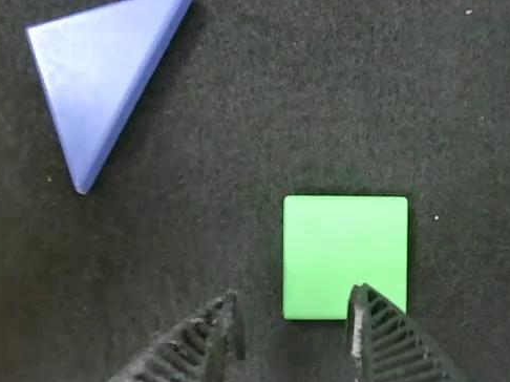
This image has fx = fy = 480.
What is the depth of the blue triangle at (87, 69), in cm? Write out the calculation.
Real span: about 3.4 cm
Endpoints: (28, 37), (138, 97)
Span in the image = sqrt((138 - 28)^2 + (97 - 37)^2) = 125 px
Distance = focal length * real span / span in the image = 480 * 3.4 / 125 = 13.1 cm
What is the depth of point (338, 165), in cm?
14.4
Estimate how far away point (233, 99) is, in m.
0.144
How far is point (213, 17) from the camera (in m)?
0.144
